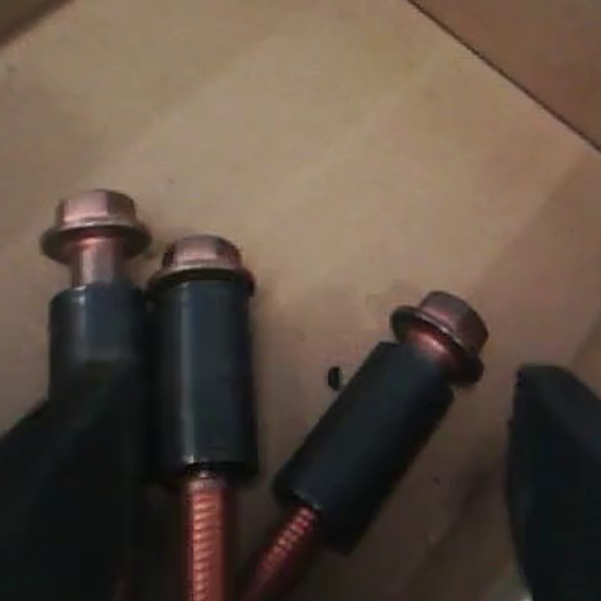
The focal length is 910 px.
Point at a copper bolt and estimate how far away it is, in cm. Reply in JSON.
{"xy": [100, 231], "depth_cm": 17.2}
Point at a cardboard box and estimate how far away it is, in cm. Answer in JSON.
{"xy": [238, 2], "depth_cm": 22.0}
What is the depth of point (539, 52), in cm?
21.0
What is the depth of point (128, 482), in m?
0.099
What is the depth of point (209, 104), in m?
0.206
